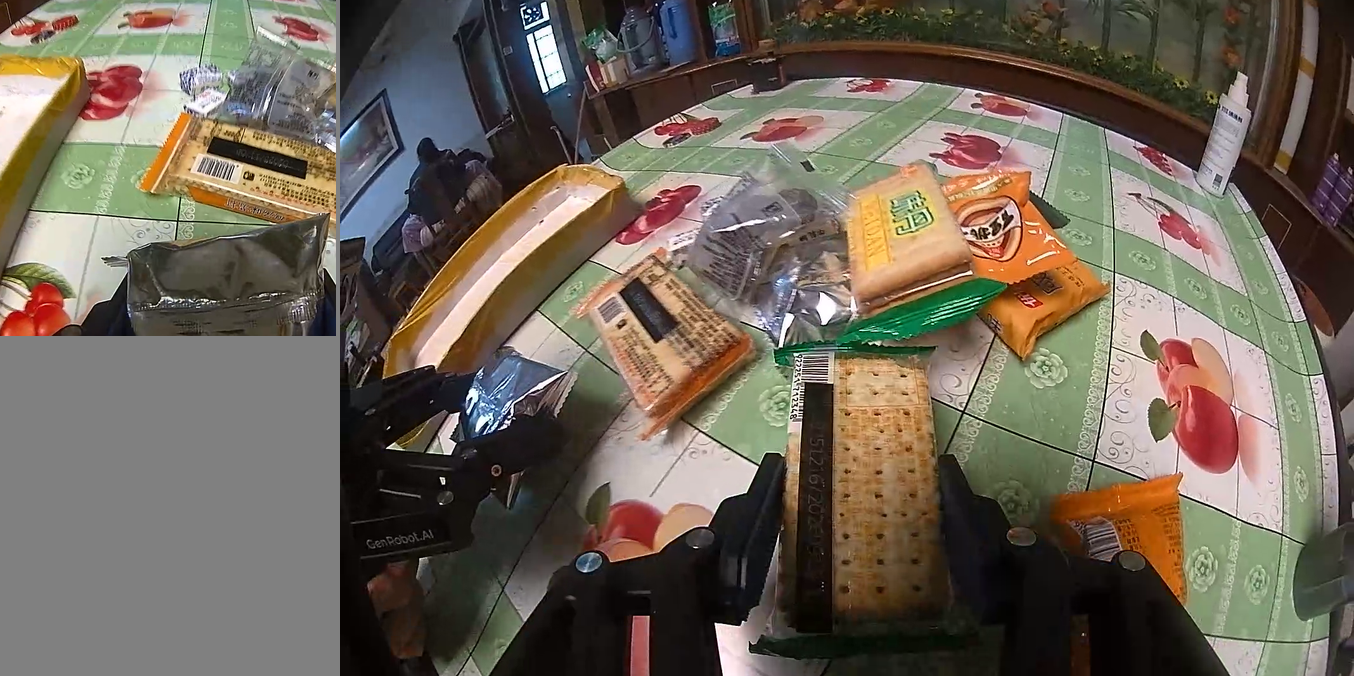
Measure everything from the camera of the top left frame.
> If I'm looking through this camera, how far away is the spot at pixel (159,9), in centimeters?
~40.4 cm
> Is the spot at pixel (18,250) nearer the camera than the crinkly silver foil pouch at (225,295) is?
no
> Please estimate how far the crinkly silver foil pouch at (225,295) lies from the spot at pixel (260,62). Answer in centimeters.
~16.8 cm
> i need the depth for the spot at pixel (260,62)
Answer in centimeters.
~19.8 cm
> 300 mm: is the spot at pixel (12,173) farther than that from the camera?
no
